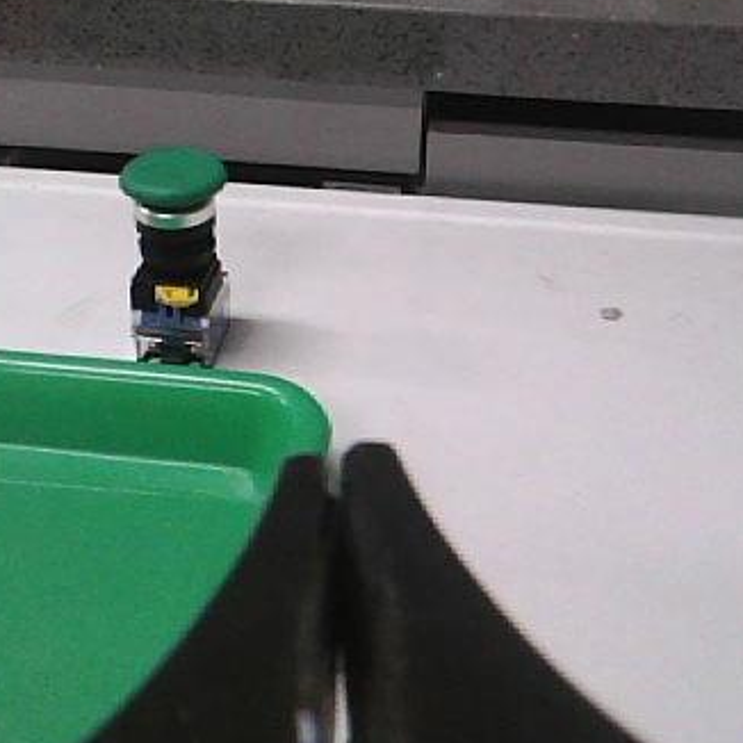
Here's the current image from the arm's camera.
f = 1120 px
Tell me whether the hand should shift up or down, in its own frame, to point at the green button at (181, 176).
Down
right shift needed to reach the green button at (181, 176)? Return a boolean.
False
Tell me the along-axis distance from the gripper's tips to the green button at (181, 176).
11.1 inches
